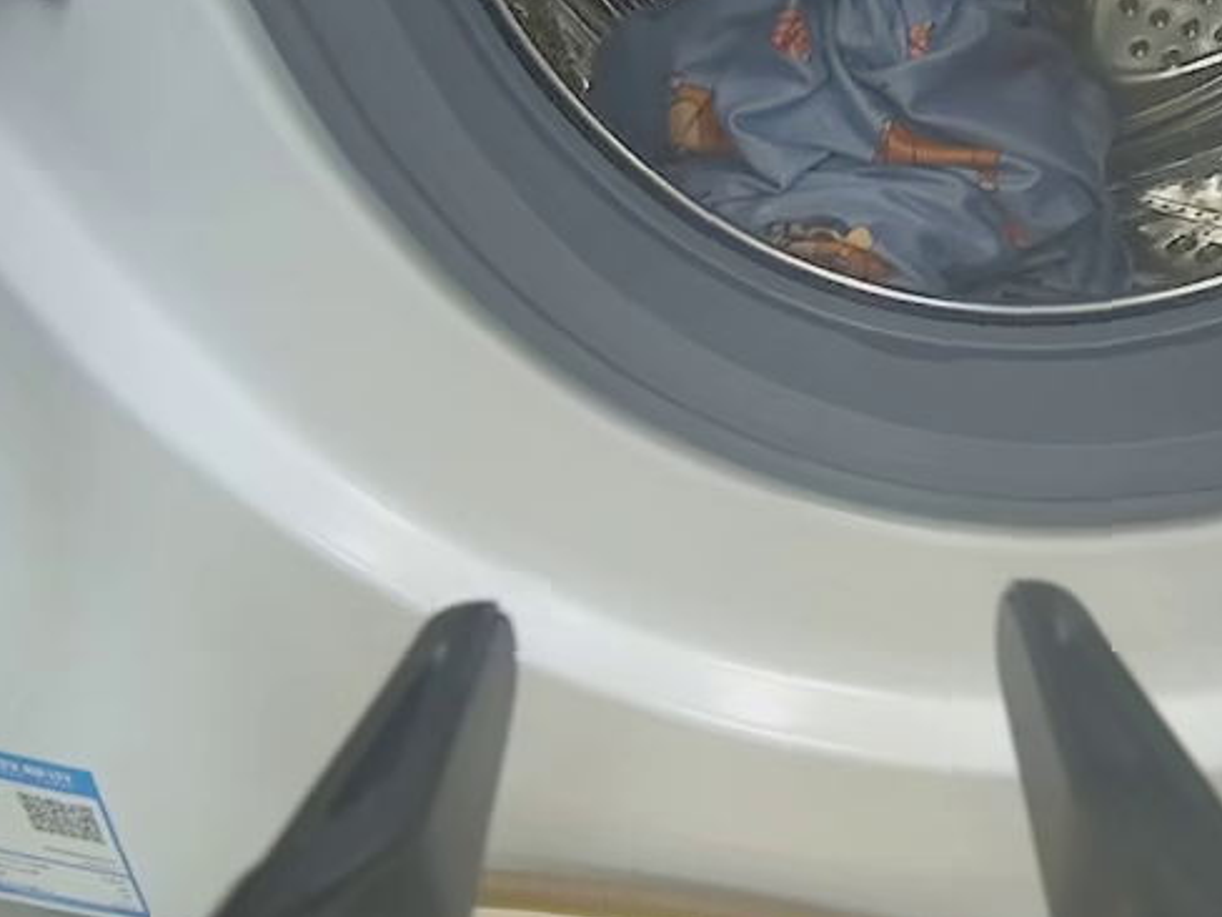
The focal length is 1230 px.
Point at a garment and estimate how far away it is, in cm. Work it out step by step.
Position in the image: (852, 96)
Edge pixels: (605, 40), (1102, 151)
Span in the image = √((1102 - 605)² + (151 - 40)²) = 509 px
True span ≈ 16.8 cm
Distance = focal length × true span / span in the image = 1230 × 16.8 / 509 = 40.6 cm
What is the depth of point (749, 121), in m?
0.38
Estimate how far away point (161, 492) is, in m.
0.29
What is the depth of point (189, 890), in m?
0.43
